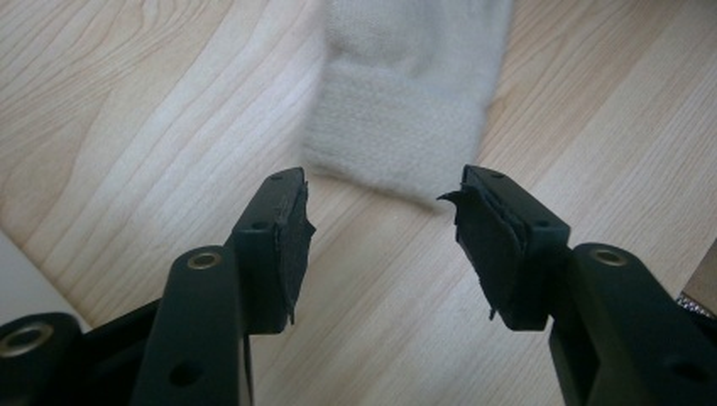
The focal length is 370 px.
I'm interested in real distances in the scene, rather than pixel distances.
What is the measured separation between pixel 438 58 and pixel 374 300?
0.404 ft

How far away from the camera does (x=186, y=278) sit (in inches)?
2.75

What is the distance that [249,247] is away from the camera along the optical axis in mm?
78

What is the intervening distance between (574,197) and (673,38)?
11.2 cm

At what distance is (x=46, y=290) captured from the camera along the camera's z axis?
14.4 cm

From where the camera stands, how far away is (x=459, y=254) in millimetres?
166

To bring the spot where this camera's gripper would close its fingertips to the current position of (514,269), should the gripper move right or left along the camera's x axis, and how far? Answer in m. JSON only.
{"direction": "right", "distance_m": 0.024}

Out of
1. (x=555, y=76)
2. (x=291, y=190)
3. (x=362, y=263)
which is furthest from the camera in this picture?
(x=555, y=76)

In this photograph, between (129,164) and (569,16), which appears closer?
(129,164)

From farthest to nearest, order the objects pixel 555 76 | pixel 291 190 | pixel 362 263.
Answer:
pixel 555 76 → pixel 362 263 → pixel 291 190

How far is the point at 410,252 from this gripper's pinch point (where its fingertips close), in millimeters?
54

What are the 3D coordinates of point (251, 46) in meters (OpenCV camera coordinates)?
(-0.053, -0.077, 0.178)

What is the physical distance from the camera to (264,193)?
0.097m

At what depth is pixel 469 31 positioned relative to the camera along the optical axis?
190mm

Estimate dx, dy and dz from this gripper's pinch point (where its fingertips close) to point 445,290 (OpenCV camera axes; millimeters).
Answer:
(29, 31, 49)

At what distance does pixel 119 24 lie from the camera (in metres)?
0.175

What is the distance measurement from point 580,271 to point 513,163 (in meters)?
0.117

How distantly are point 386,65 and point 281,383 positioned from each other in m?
0.152

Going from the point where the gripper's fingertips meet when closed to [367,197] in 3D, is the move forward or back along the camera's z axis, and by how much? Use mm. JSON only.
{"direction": "forward", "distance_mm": 54}

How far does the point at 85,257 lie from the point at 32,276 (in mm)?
18

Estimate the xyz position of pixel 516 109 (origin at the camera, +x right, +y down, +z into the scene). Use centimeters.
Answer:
(7.9, -4.7, 18.3)

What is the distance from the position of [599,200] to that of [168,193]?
201mm

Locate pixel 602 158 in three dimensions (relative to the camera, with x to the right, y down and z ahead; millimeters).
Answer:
(121, -22, 181)

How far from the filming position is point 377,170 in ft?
0.559

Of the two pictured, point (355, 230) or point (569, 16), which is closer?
point (355, 230)

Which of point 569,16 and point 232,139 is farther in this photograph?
point 569,16

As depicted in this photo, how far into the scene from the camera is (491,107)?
18.2 cm
